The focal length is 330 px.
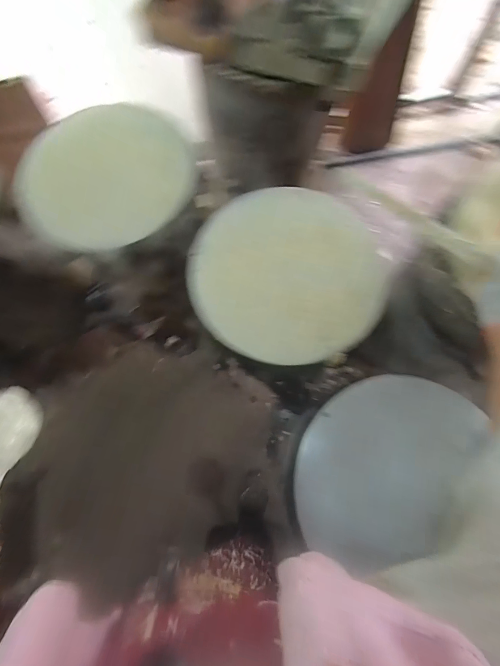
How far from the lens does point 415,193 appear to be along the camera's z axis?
1.878 m

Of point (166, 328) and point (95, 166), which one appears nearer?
point (95, 166)

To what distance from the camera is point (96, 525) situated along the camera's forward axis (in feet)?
4.154

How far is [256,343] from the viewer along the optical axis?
0.649 meters

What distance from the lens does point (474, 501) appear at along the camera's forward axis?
0.312 meters

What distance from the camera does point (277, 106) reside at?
2.588 feet

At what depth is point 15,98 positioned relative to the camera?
131.8 cm

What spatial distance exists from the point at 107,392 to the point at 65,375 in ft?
0.675

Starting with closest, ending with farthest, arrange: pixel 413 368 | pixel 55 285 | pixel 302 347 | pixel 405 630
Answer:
pixel 405 630
pixel 302 347
pixel 413 368
pixel 55 285

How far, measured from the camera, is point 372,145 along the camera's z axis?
1.784 m

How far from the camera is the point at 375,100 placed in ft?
5.349

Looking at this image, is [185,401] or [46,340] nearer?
[46,340]

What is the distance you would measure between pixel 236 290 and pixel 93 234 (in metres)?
0.360

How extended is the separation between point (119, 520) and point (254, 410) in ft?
2.233

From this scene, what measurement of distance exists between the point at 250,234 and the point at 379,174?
64.51 inches

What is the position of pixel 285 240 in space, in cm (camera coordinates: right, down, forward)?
(7.1, -18.5, 65.6)

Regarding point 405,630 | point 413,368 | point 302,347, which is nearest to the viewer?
point 405,630

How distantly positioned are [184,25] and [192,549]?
1633 millimetres

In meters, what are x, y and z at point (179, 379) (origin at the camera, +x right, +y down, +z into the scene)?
(-0.312, 0.206, 1.439)

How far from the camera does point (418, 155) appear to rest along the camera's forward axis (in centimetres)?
193.6

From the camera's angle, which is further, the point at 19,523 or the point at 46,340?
the point at 19,523

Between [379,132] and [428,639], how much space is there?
2057 millimetres

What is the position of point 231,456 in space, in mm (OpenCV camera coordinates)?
(-77, 524, 1389)
